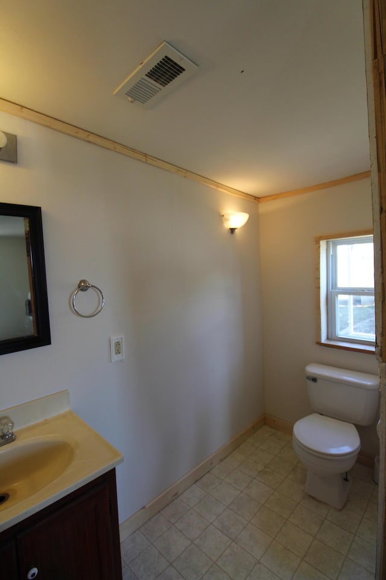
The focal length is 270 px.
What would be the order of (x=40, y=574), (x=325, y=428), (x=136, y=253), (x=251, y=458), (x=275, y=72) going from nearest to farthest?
(x=40, y=574) → (x=275, y=72) → (x=136, y=253) → (x=325, y=428) → (x=251, y=458)

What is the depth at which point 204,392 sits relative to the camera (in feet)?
6.98

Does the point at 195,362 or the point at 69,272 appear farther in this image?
the point at 195,362

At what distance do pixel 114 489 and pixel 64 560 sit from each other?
0.23 meters

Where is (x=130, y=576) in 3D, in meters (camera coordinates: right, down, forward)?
(-0.32, 1.49, 1.41)

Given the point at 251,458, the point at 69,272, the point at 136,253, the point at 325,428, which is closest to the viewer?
the point at 69,272

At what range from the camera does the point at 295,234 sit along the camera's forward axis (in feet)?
8.27

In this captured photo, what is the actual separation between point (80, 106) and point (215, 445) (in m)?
2.45

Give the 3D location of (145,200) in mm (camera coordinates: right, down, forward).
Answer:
(-302, -564, 1703)

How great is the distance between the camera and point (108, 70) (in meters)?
1.01

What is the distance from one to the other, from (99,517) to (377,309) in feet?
3.83

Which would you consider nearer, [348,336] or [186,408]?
[186,408]

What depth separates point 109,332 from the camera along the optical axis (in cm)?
153

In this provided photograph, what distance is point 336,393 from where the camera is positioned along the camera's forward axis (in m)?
2.12

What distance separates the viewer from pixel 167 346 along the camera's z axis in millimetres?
1847

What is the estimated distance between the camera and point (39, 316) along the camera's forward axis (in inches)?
49.5

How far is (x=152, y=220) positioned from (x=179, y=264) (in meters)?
0.36

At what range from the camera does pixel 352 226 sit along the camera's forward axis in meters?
2.19

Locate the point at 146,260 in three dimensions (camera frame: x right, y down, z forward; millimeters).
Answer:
(-294, -184, 1705)

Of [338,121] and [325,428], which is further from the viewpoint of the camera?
[325,428]

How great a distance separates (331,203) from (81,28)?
82.7 inches

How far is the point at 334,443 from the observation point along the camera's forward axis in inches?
69.8

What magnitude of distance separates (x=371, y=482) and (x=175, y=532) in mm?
1490
